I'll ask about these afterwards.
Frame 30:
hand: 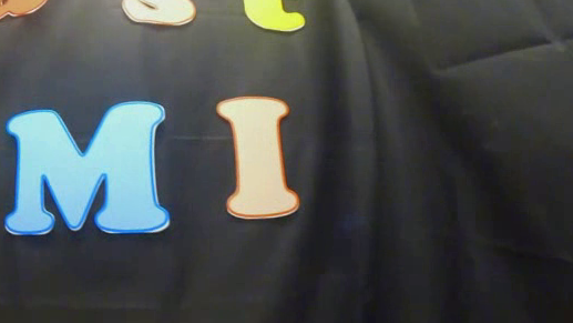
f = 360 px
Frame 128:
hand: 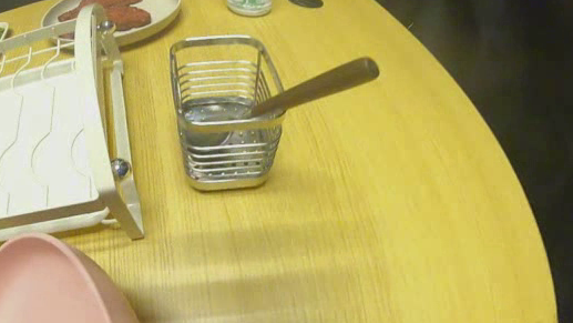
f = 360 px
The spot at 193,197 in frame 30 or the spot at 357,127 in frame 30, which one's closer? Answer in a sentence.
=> When the spot at 357,127 in frame 30 and the spot at 193,197 in frame 30 are compared by distance to the camera, the closer is the spot at 193,197 in frame 30.
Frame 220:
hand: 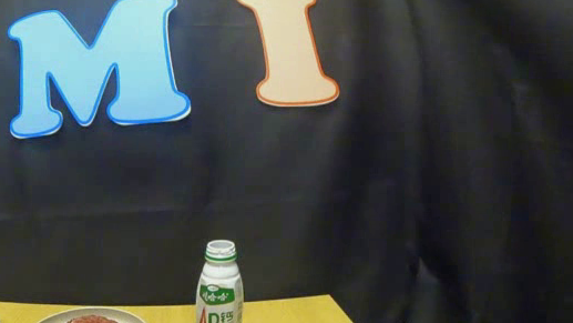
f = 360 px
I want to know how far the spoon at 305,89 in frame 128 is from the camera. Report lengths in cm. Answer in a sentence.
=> The depth of the spoon at 305,89 in frame 128 is 21.0 centimeters.
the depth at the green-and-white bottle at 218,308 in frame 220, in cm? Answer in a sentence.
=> From where the picture was taken, the green-and-white bottle at 218,308 in frame 220 is about 40.8 centimeters away.
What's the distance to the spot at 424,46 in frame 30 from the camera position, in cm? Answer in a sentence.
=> The z-distance from the camera to the spot at 424,46 in frame 30 is 82.2 centimeters.
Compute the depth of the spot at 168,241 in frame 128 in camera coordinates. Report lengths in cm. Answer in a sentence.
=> The scene depth at the spot at 168,241 in frame 128 is 26.1 centimeters.
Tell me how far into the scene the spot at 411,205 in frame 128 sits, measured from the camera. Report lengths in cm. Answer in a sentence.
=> In camera coordinates, the spot at 411,205 in frame 128 has a depth of 31.8 centimeters.
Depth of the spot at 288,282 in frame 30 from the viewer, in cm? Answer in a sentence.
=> In camera coordinates, the spot at 288,282 in frame 30 has a depth of 77.3 centimeters.
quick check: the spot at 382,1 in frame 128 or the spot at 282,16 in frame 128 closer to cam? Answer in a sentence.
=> Measured from the camera, the closer of the spot at 382,1 in frame 128 and the spot at 282,16 in frame 128 is the spot at 282,16 in frame 128.
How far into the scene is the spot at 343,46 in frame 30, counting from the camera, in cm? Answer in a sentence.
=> The camera is separated from the spot at 343,46 in frame 30 by 97.0 centimeters.
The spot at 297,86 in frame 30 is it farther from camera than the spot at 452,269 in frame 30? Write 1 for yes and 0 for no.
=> 1
